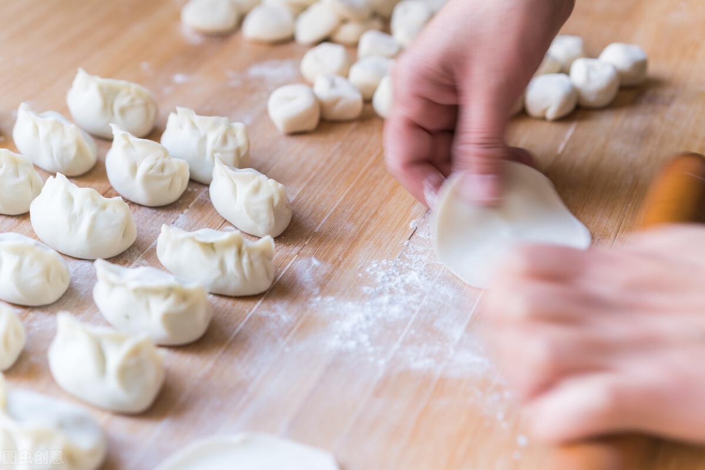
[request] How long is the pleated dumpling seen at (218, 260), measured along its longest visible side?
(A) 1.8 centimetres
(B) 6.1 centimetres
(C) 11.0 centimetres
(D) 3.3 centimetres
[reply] B
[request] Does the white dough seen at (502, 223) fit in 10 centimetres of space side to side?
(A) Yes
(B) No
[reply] A
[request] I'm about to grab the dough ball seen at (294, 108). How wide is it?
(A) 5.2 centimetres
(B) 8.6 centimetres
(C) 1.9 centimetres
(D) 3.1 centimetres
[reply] D
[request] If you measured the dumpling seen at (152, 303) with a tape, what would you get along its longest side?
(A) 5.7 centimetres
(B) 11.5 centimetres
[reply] A
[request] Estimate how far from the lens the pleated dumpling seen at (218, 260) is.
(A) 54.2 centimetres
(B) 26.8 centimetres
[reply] A
